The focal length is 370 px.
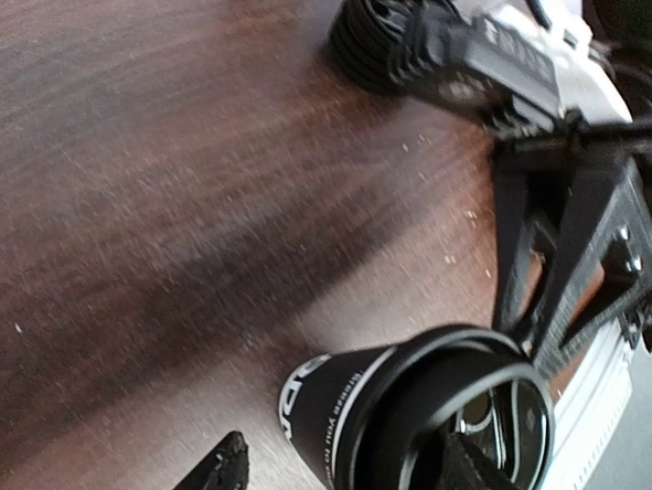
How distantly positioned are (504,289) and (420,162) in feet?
0.533

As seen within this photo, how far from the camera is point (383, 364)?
10.5cm

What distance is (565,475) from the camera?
0.883 ft

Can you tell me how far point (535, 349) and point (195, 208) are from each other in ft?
0.598

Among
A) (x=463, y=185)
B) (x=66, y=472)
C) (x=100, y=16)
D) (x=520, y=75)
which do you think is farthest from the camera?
(x=463, y=185)

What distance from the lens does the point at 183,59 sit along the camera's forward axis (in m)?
0.219

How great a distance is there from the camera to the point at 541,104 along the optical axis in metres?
0.096

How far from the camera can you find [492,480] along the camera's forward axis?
0.205ft

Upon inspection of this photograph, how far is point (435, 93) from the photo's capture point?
0.359 feet

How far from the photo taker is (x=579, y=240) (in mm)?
107

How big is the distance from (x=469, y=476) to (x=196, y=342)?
0.510 ft

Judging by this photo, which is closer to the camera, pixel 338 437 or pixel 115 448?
pixel 338 437

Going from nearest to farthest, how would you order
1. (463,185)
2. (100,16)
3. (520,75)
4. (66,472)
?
(520,75)
(66,472)
(100,16)
(463,185)

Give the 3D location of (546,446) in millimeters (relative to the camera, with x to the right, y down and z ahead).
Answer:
(78, 71, 101)

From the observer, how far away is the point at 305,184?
9.16 inches

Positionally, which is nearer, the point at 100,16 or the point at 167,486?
the point at 167,486

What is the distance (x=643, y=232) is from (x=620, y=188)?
28mm

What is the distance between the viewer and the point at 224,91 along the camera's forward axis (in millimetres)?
226

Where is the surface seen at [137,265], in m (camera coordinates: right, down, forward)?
(-0.102, 0.010, 0.183)

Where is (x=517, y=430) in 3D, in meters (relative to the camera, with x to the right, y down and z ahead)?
(0.065, 0.063, 0.104)

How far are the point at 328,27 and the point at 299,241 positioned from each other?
189 mm

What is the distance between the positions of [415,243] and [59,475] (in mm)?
268

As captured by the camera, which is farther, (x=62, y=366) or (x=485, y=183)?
(x=485, y=183)
